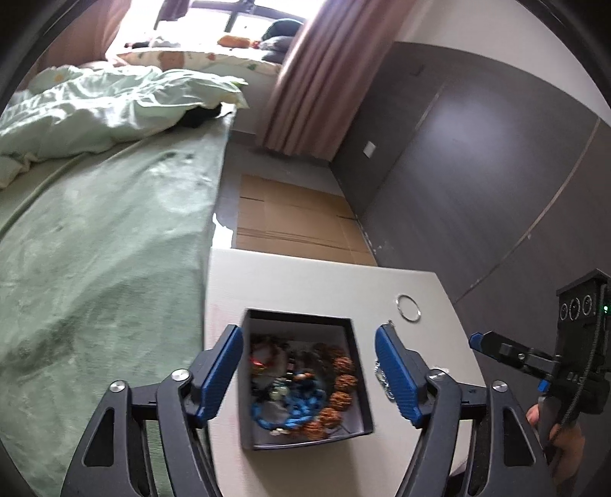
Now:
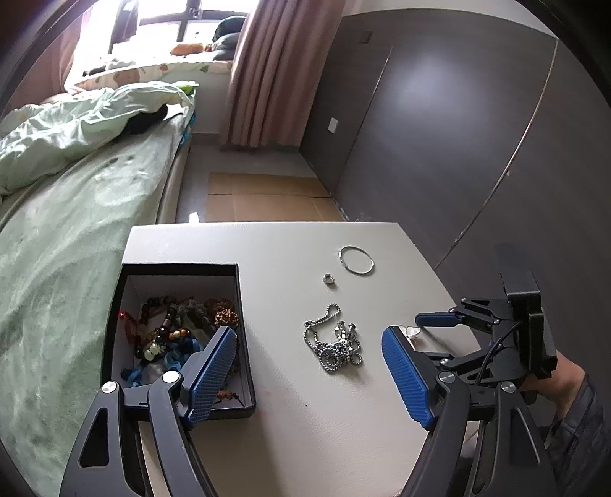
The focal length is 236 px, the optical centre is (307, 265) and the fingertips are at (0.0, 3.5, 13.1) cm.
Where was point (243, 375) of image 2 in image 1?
[354, 409]
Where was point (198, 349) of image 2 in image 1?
[318, 387]
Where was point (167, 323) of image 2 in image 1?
[292, 367]
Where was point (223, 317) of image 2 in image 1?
[345, 364]
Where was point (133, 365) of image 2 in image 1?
[250, 402]
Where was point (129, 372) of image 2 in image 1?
[252, 410]
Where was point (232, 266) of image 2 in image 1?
[346, 320]
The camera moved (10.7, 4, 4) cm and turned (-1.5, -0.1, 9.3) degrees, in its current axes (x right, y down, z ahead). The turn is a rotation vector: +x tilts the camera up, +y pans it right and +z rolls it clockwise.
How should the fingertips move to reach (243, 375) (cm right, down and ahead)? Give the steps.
Match in image 1: (354, 409)
Lens distortion: too large to triangulate
Estimated depth ≈ 15.1 cm
Right of the camera ≈ -4.6 cm
Down from the camera ≈ 7.8 cm
From the fingertips = (right, down, depth) − fingertips = (-4.6, 7.8, 15.1) − (0.0, 3.5, 13.1) = (-4.6, 4.3, 2.0) cm
Would the fingertips close on that exact spot? no
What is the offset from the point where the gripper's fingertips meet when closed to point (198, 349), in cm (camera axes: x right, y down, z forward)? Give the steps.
Match in image 1: (318, 387)
Lens distortion: too large to triangulate
Estimated depth ≈ 15.3 cm
Right of the camera ≈ -8.1 cm
Down from the camera ≈ 6.2 cm
From the fingertips = (right, down, depth) − fingertips = (-8.1, 6.2, 15.3) − (0.0, 3.5, 13.1) = (-8.1, 2.7, 2.2) cm
Would the fingertips close on that exact spot? no
